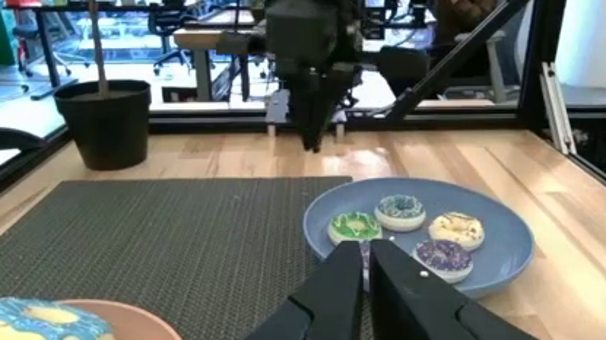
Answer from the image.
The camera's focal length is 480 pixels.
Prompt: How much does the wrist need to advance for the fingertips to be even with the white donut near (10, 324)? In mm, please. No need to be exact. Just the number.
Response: 104

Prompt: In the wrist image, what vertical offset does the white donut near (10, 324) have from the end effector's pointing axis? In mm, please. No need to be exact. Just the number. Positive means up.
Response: -96

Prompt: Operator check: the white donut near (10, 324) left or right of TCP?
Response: left

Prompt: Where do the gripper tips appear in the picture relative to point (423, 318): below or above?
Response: above

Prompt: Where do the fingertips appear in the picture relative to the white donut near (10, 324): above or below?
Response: above

